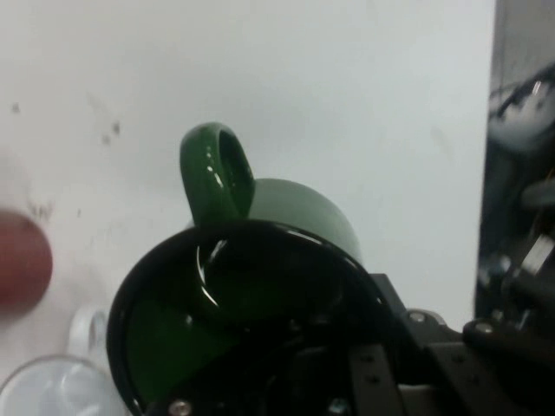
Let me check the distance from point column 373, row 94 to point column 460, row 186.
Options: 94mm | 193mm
94mm

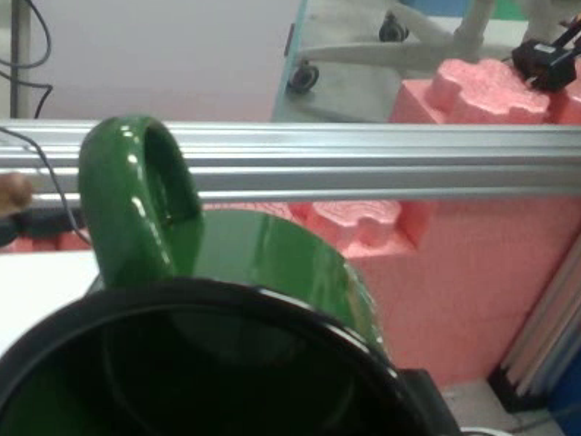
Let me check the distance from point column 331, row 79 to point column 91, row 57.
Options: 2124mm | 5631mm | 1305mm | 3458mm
1305mm

